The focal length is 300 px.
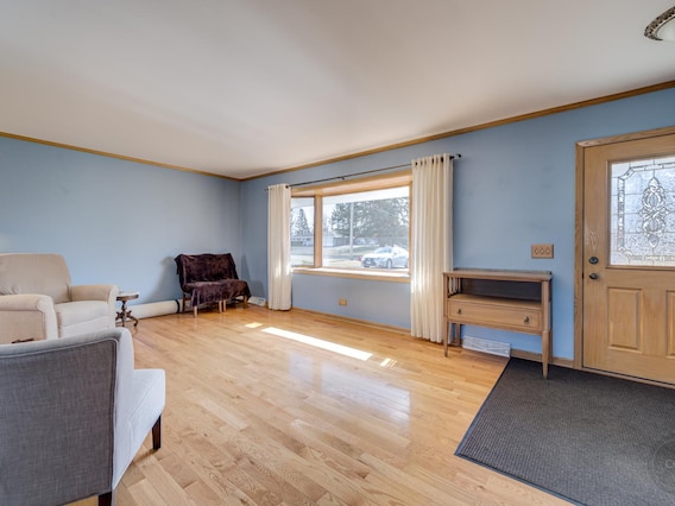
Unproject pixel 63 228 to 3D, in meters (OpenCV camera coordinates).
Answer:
(-3.54, -0.32, 3.99)

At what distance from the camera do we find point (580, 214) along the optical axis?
271 centimetres

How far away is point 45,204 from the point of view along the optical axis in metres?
3.86

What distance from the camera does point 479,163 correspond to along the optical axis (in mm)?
3273

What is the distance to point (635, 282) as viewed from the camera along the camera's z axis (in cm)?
250

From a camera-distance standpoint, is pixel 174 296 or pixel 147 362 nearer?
pixel 147 362

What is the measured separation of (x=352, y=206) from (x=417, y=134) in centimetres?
157

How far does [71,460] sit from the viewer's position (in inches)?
41.4

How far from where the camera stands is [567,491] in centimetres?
139

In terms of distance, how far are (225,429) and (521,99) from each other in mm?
3465

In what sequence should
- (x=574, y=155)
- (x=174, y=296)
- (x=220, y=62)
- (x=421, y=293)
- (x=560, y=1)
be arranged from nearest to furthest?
(x=560, y=1) < (x=220, y=62) < (x=574, y=155) < (x=421, y=293) < (x=174, y=296)

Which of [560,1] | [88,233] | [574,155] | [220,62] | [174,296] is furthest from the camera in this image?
[174,296]

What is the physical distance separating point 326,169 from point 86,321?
3.47 metres

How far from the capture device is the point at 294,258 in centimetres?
546

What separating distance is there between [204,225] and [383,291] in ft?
11.4

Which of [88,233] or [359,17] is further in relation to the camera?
[88,233]

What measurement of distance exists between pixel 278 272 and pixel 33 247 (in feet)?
10.1

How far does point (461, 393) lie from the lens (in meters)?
2.31

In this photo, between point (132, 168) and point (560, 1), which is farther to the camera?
point (132, 168)

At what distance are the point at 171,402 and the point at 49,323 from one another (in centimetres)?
157

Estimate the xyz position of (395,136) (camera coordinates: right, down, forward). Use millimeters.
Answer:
(685, -1386, 3584)

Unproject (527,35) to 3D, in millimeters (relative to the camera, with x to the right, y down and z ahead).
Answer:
(1175, -1351, 1862)

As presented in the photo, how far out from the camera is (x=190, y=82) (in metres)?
2.43
